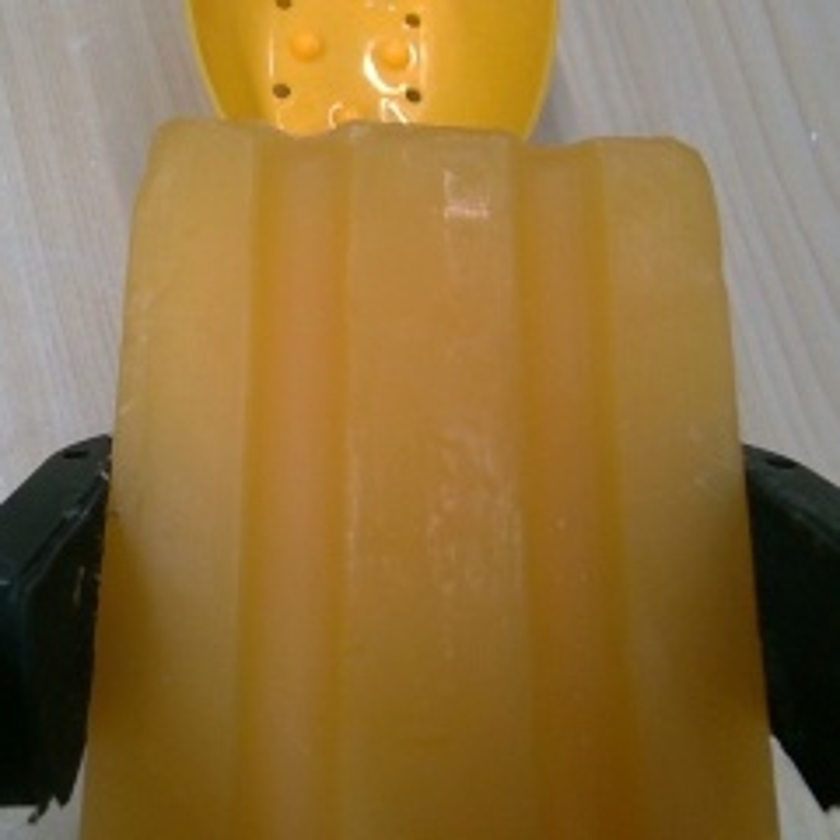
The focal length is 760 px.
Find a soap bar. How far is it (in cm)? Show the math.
Pixel: (428, 621)
Opposite edges: (113, 481), (740, 481)
Apparent size = 740 − 113 = 627 px
Actual size ≈ 6.6 cm
Distance from the camera = focal length × actual size / apparent size = 760 × 6.6 / 627 = 8.0 cm
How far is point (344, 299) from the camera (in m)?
0.08
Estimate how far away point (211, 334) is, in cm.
8.1
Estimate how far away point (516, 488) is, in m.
0.08
